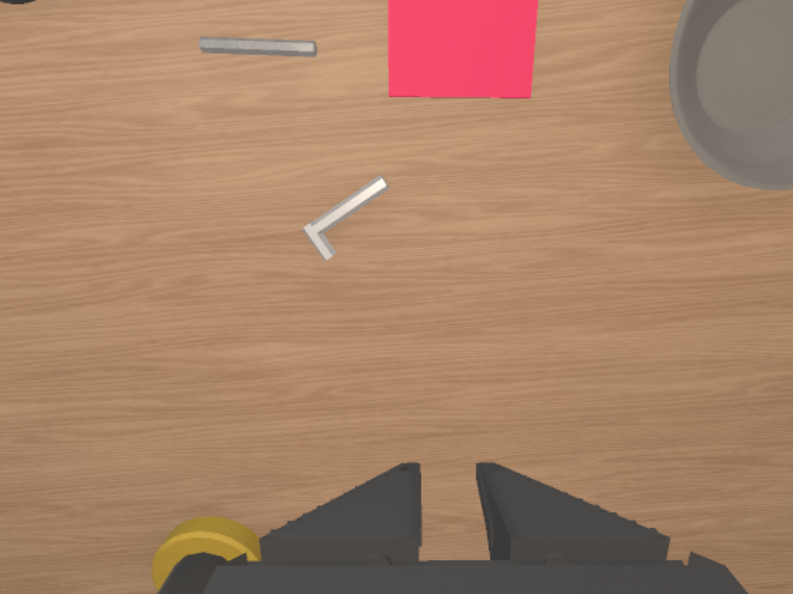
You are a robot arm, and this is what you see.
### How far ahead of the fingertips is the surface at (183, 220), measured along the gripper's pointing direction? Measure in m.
0.194 m

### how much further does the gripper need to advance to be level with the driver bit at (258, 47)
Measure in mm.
185 mm

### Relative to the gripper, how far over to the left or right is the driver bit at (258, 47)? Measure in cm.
9.9 cm to the left

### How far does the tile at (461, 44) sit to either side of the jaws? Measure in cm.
1.7 cm to the right

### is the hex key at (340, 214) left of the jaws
Yes

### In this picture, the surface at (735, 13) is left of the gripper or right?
Right

